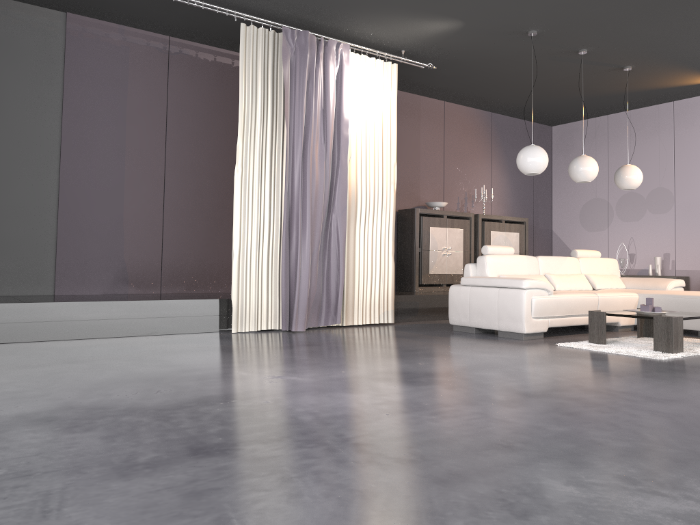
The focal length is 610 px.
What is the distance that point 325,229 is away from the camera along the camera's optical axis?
6.01m

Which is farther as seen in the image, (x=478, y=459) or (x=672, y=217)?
(x=672, y=217)

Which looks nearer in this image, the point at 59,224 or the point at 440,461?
the point at 440,461

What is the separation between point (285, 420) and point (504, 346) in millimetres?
2818

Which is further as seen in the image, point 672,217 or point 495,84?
point 672,217

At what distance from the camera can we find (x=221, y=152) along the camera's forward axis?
667 cm

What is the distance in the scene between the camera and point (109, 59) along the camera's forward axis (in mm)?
6010

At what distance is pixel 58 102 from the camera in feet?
18.9

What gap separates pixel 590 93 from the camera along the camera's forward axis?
817 centimetres

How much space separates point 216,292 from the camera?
6.58 m

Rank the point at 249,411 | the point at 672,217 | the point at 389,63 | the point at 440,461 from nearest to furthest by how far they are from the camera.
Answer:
the point at 440,461 → the point at 249,411 → the point at 389,63 → the point at 672,217

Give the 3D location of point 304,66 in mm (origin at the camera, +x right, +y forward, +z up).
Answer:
(-432, 5749, 1576)

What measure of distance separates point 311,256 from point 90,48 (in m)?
2.97

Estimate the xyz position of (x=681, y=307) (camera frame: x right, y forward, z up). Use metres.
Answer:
(3.25, 5.93, -0.74)

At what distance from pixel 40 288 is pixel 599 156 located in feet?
25.9

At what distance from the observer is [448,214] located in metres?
8.11

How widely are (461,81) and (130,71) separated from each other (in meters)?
4.01

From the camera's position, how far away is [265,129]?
5684 millimetres

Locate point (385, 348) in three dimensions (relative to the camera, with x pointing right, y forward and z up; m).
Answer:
(0.27, 4.58, -0.88)

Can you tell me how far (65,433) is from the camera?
7.23 ft

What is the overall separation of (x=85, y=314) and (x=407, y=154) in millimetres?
4784

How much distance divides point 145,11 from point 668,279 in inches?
244

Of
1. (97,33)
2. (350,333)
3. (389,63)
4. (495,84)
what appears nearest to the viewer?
(350,333)
